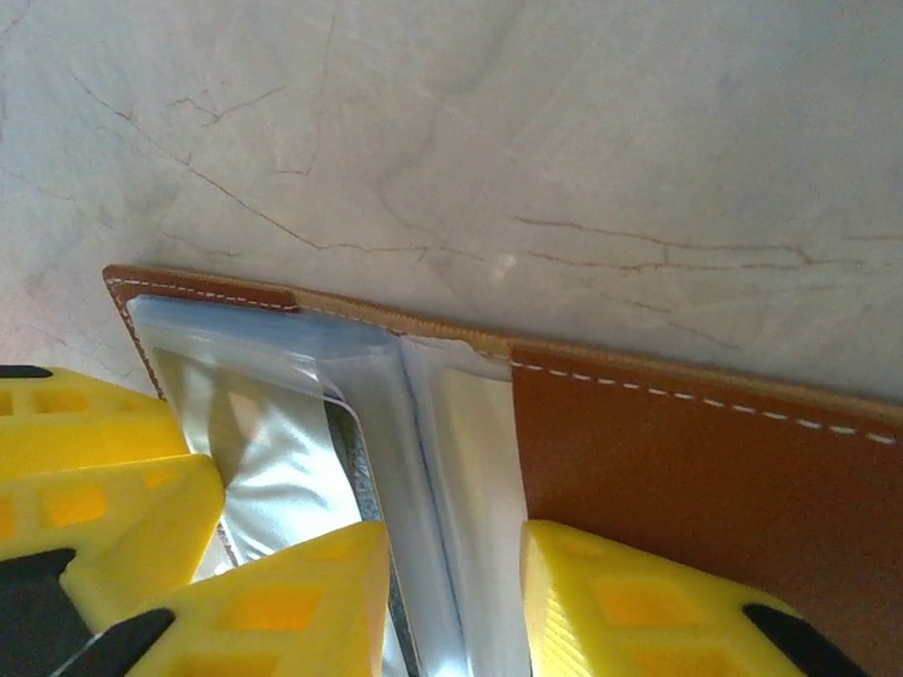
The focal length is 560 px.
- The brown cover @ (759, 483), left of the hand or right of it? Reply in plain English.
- The lateral correction needed for the brown cover @ (759, 483) is to the right.
